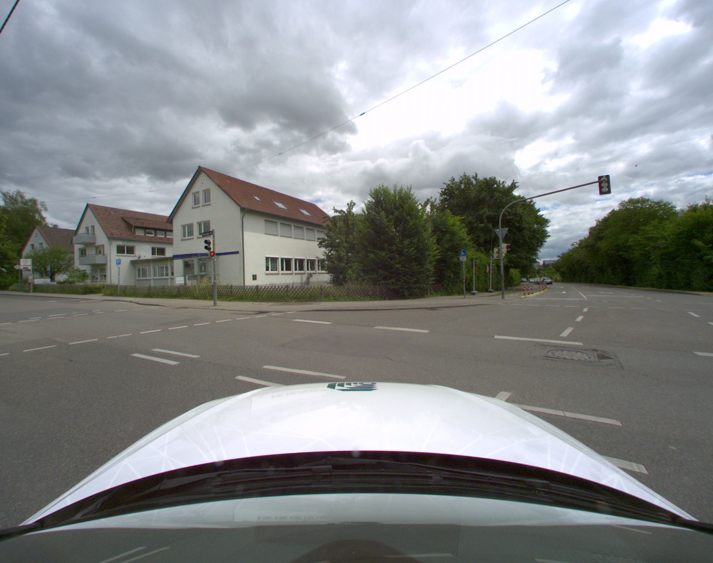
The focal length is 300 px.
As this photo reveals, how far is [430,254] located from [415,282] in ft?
8.55

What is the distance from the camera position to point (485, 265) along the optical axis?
1185 inches

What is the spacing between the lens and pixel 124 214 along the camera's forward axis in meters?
40.2

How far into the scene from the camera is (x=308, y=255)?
31811 millimetres

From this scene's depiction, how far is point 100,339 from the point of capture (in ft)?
24.9

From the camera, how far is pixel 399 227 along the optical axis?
18.1 m

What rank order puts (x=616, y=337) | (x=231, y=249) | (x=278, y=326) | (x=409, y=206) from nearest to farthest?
(x=616, y=337), (x=278, y=326), (x=409, y=206), (x=231, y=249)

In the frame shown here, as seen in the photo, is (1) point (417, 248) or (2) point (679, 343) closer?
(2) point (679, 343)

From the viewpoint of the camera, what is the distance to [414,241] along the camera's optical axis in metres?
18.3

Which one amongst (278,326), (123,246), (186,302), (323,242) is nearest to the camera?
(278,326)

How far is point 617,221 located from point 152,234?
223ft

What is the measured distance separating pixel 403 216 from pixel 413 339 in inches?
516

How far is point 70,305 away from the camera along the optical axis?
54.4ft

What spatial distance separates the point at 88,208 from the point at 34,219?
44352mm

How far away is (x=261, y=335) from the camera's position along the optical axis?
25.1 ft

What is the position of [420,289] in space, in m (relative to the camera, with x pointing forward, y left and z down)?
(20.03, -4.17, 0.50)

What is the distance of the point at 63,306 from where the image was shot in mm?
16350

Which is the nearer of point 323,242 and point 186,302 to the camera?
point 186,302

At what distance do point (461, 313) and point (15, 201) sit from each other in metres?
96.8

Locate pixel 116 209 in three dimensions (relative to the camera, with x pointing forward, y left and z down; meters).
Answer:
(39.78, 32.88, -9.68)

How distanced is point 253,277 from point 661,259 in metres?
40.6

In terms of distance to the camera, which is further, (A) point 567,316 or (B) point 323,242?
(B) point 323,242

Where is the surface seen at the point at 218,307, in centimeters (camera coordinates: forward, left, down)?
(1415, 658, 120)
